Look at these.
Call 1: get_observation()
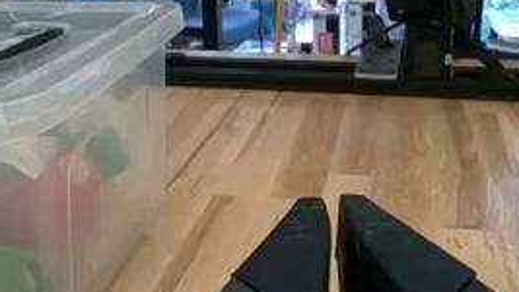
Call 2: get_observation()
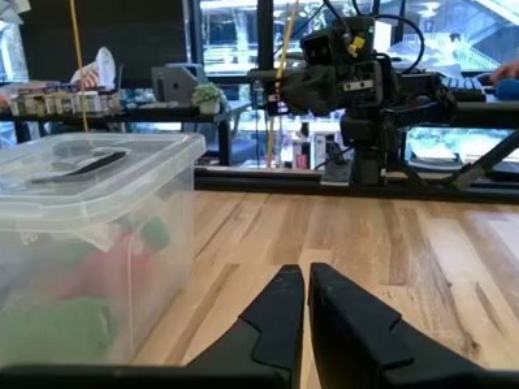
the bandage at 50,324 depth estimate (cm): 32.5
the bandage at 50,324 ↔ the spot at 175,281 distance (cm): 15.3
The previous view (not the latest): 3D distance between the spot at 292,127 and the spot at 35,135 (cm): 40.5
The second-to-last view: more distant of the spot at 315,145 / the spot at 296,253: spot at 315,145
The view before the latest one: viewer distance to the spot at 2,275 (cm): 33.1
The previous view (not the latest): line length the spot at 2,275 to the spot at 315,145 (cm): 35.8
